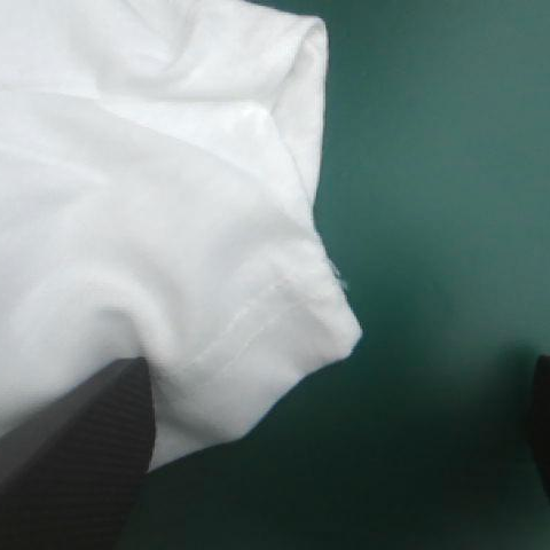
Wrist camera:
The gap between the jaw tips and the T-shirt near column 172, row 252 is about 0.05 meters.
